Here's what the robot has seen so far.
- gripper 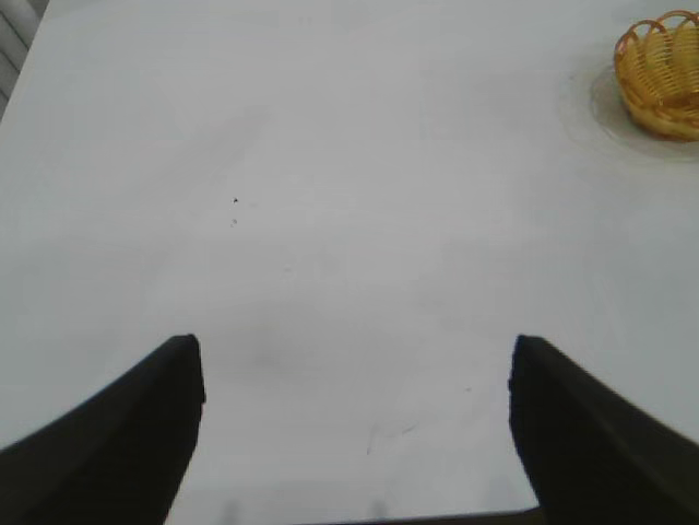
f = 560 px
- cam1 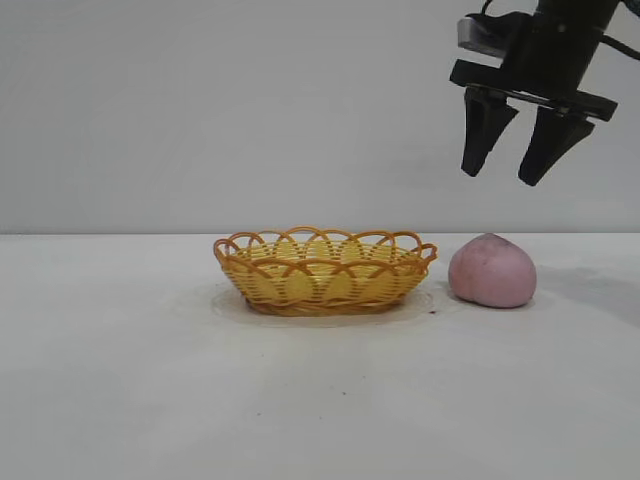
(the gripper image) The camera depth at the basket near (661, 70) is 46.6cm.
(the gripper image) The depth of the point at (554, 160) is 44.8cm.
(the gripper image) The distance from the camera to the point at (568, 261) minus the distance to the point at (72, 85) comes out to -12.4cm.
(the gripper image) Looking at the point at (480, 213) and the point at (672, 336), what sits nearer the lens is the point at (672, 336).
